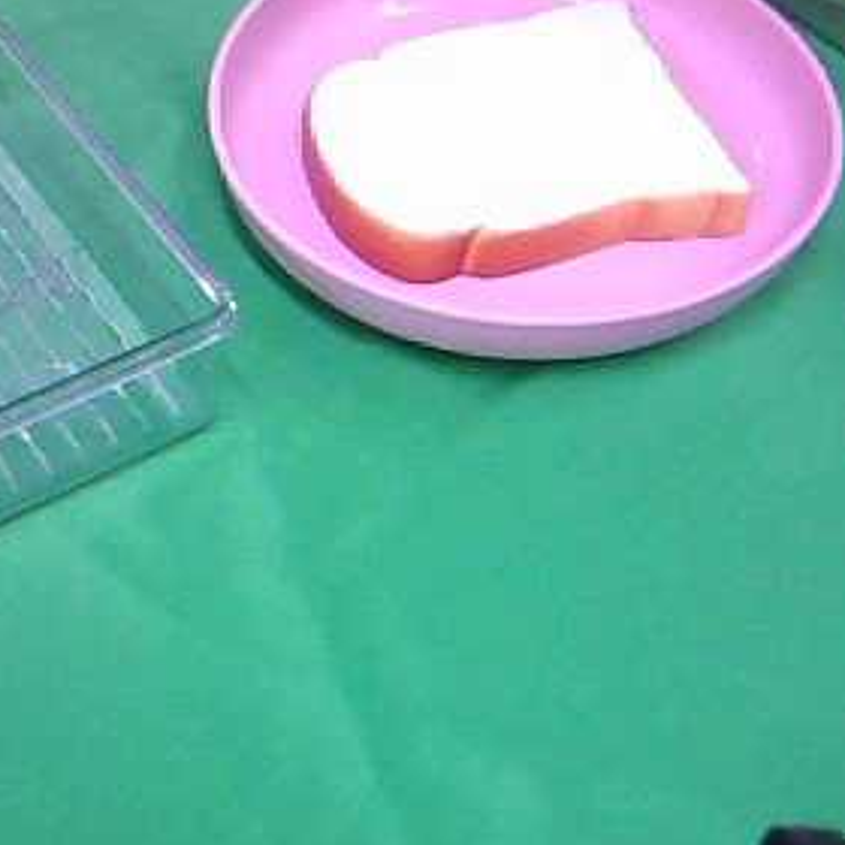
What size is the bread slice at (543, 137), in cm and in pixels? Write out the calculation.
Real size ≈ 13.2 cm
Edges: (312, 179), (695, 111)
Size in pixels = √((695 - 312)² + (179 - 111)²) = 389 px
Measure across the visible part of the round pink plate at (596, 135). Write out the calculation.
Real size ≈ 20.6 cm
Edges: (212, 135), (840, 135)
Size in pixels = 840 - 212 = 628 px
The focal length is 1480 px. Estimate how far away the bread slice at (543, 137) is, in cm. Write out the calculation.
Distance = focal length × real size / size in pixels = 1480 × 13.2 / 389 = 50.2 cm
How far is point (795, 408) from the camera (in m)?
0.460
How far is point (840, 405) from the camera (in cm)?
46.1
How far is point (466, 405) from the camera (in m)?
0.459
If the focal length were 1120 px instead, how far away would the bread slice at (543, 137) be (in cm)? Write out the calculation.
Distance = focal length × real size / size in pixels = 1120 × 13.2 / 389 = 38.0 cm
